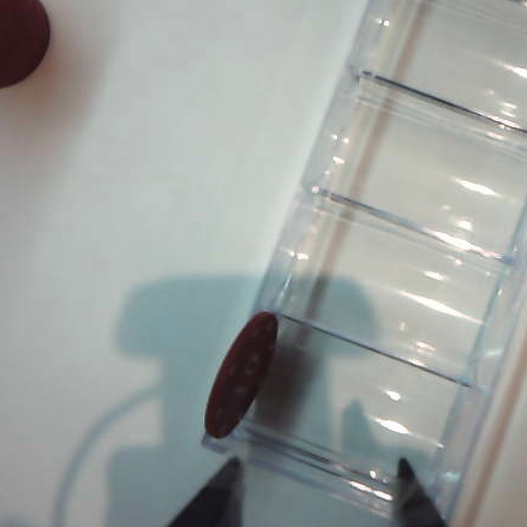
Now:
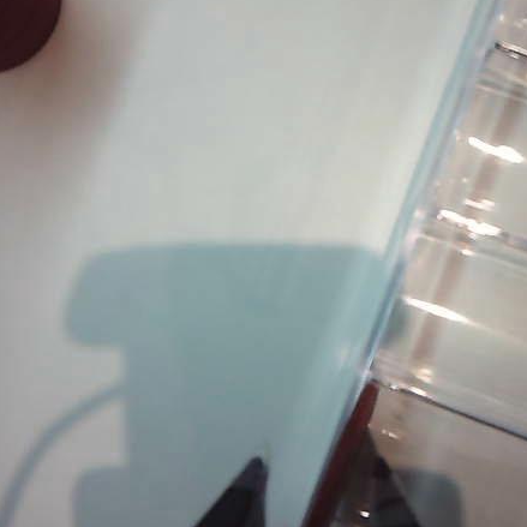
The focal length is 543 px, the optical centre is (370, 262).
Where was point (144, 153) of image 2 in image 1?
[109, 149]
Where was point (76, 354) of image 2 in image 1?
[56, 300]
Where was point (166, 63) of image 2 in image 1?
[126, 82]
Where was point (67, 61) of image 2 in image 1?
[52, 81]
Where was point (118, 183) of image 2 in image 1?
[89, 171]
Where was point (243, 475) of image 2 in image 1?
on the gripper
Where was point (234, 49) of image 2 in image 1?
[177, 72]
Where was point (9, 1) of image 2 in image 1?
[9, 38]
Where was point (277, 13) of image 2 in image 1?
[210, 46]
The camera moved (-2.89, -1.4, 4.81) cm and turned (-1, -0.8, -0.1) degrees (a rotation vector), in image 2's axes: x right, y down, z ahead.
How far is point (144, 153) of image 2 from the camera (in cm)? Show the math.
Same point in image 1: (109, 149)
Lens distortion: small
Without the rotation = (109, 149) rotated by (1, 0.8, 0.1) degrees = (118, 139)
Disparity in x = 118 − 144 = -26 px
Pixels from centre = 118 − 370 = -252 px
Depth = (focal length × move right − pixels from centre × move ahead) / disparity = (543 × (-2.89) − (-252) × 4.81) / (-26) = (-1569.27 − (-1212.12)) / (-26) = -357.15 / (-26) = 13.7 cm
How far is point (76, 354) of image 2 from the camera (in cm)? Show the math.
Same point in image 1: (56, 300)
Lens distortion: small
Without the rotation = (56, 300) rotated by (1, 0.8, 0.1) degrees = (66, 290)
Disparity in y = 290 − 354 = -64 px
Pixels from centre = 290 − 262 = 28 px
Depth = (focal length × move down − pixels from centre × move ahead) / disparity = (543 × (-1.4) − 28 × 4.81) / (-64) = (-760.2 − 134.68) / (-64) = -894.88 / (-64) = 14.0 cm
